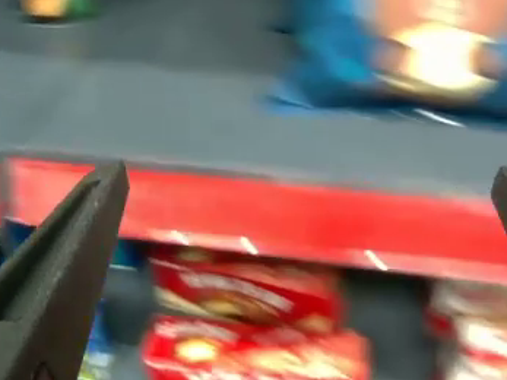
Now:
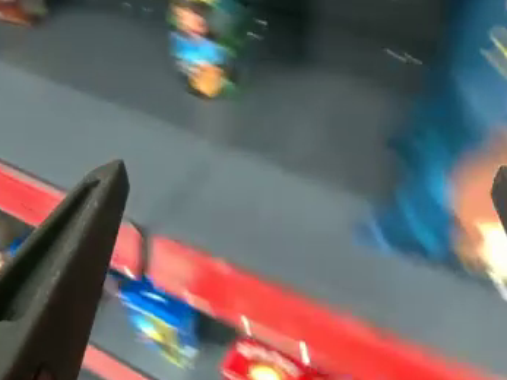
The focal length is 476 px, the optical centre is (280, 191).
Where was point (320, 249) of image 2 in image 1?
[230, 125]
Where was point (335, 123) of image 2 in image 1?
[211, 22]
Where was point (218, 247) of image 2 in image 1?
[103, 147]
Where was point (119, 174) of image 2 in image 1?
on the gripper
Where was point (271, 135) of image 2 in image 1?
[140, 42]
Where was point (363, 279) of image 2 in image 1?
[288, 142]
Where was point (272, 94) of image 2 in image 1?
[132, 9]
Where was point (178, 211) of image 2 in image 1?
[41, 124]
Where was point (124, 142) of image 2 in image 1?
out of view
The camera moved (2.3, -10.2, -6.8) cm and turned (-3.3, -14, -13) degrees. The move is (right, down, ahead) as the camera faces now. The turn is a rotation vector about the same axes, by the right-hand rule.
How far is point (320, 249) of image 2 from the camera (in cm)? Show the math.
In image 1: (230, 125)
Lens distortion: small
Corrected for the turn = (230, 125) rotated by (3.3, 14, 13) degrees = (366, 100)
Shift in y = 100 - 249 = -149 px
Pixels from centre = 100 - 191 = -91 px
Depth = (focal length · move down - pixels from centre · move ahead) / shift = (476 · (-10.2) - (-91) · (-6.8)) / (-149) = (-4855.2 - 618.8) / (-149) = -5474 / (-149) = 36.7 cm
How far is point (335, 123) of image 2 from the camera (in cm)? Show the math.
In image 1: (211, 22)
Lens distortion: small
Corrected for the turn = (211, 22) rotated by (3.3, 14, 13) degrees = (371, -9)
Shift in y = -9 - 123 = -132 px
Pixels from centre = -9 - 191 = -200 px
Depth = (focal length · move down - pixels from centre · move ahead) / shift = (476 · (-10.2) - (-200) · (-6.8)) / (-132) = (-4855.2 - 1360) / (-132) = -6215.2 / (-132) = 47.1 cm
